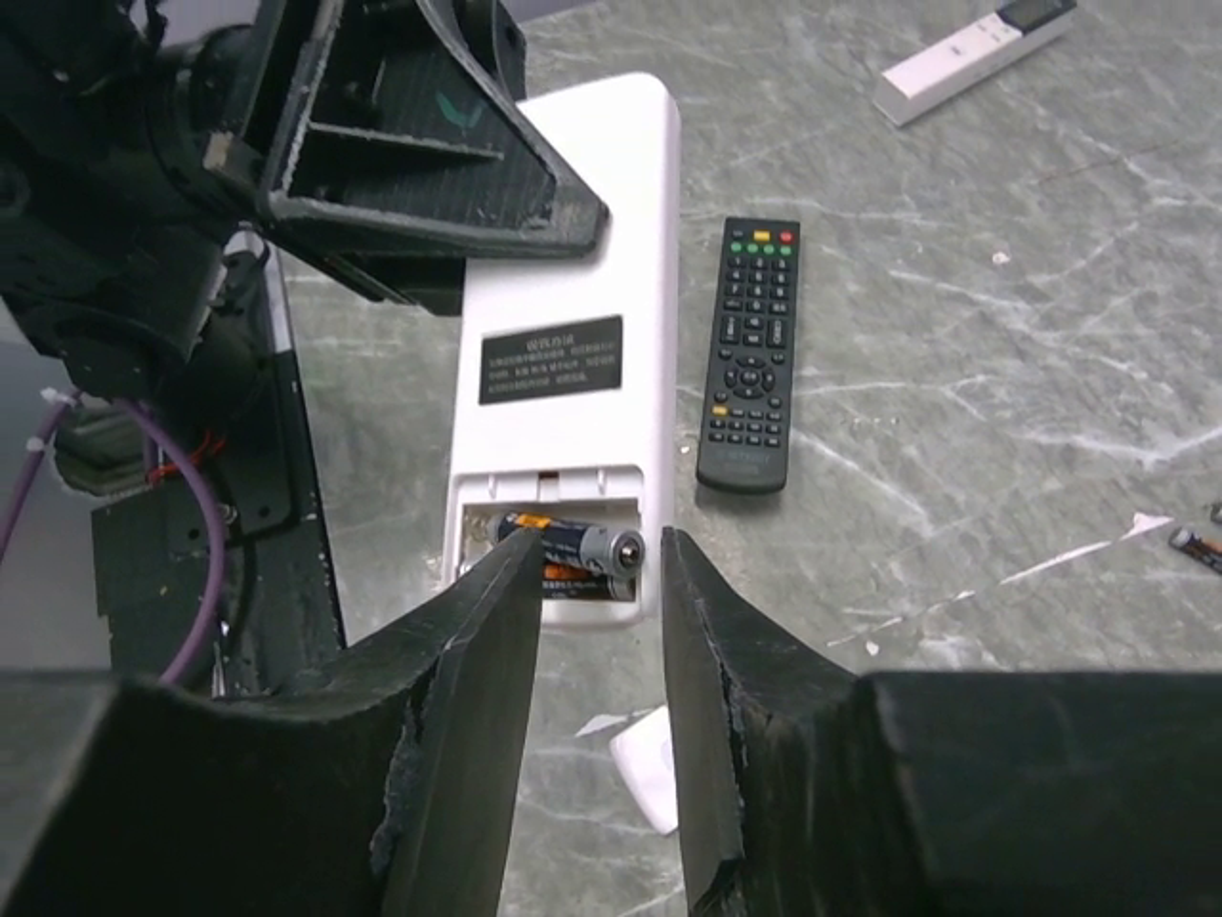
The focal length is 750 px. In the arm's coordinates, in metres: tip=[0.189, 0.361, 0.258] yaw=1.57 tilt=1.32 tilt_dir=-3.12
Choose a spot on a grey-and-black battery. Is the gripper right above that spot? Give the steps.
Grey-and-black battery: pixel (613, 553)
Going straight down, the gripper lands at: (601, 555)
Error right in the image ≈ 0.002 m
Error up in the image ≈ 0.000 m
Image right, in the arm's axes = (cos(yaw), sin(yaw)) = (cos(1.57), sin(1.57)) = (0.001, 1.000)
Image up, in the arm's axes = (-sin(yaw), cos(yaw)) = (-1.000, 0.001)
Move = error right * image right + error up * image up = 0.002 * (0.001, 1.000) + 0.000 * (-1.000, 0.001) = (0.000, 0.002) m
New position = tip + move = (0.189, 0.361) + (0.000, 0.002) = (0.189, 0.363) m
Distance to move = sqrt(0.000^2 + 0.002^2) = 0.002 m
Lined up (within 0.02 m)? 0.002 < 0.02, so yes
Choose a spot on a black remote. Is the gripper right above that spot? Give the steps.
Black remote: pixel (745, 425)
Going straight down, the gripper lands at: (601, 555)
Error right in the image ≈ 0.051 m
Error up in the image ≈ 0.140 m
Image right, in the arm's axes = (cos(yaw), sin(yaw)) = (cos(1.57), sin(1.57)) = (0.001, 1.000)
Image up, in the arm's axes = (-sin(yaw), cos(yaw)) = (-1.000, 0.001)
Move = error right * image right + error up * image up = 0.051 * (0.001, 1.000) + 0.140 * (-1.000, 0.001) = (-0.140, 0.051) m
New position = tip + move = (0.189, 0.361) + (-0.140, 0.051) = (0.049, 0.412) m
Distance to move = sqrt((-0.140)^2 + 0.051^2) = 0.149 m
Lined up (within 0.02 m)? 0.149 >= 0.02, so no
